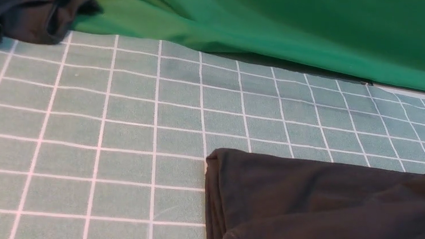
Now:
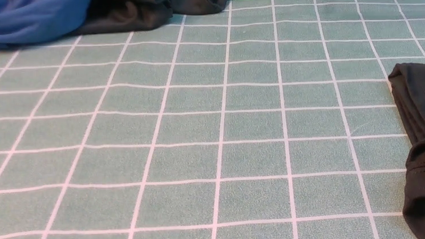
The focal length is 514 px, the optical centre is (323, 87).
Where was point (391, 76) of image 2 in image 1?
[208, 158]
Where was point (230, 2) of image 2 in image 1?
[70, 33]
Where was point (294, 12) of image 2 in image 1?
[135, 61]
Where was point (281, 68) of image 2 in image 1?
[105, 128]
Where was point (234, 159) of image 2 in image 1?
[29, 234]
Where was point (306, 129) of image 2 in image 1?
[111, 207]
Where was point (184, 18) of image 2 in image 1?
[15, 45]
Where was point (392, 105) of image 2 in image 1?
[201, 189]
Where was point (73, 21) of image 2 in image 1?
out of view
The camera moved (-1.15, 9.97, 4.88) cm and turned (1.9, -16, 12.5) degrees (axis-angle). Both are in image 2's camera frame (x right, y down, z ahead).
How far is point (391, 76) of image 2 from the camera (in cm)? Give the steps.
In image 1: (208, 158)
Lens distortion: small
Without the rotation = (208, 158) rotated by (-1.9, 16, -12.5) degrees = (372, 181)
Parallax in y = 181 − 76 = 105 px
Pixels from centre = 181 − 87 = 94 px
Depth = (focal length × move down − pixels from centre × move ahead) / parallax = (514 × 9.97 − 94 × 4.88) / 105 = (5124.58 − 458.72) / 105 = 4665.86 / 105 = 44.4 cm
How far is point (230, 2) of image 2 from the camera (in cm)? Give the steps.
In image 1: (70, 33)
Lens distortion: small
Without the rotation = (70, 33) rotated by (-1.9, 16, -12.5) degrees = (226, 90)
Parallax in y = 90 − 2 = 88 px
Pixels from centre = 90 − 87 = 3 px
Depth = (focal length × move down − pixels from centre × move ahead) / parallax = (514 × 9.97 − 3 × 4.88) / 88 = (5124.58 − 14.64) / 88 = 5109.94 / 88 = 58.1 cm
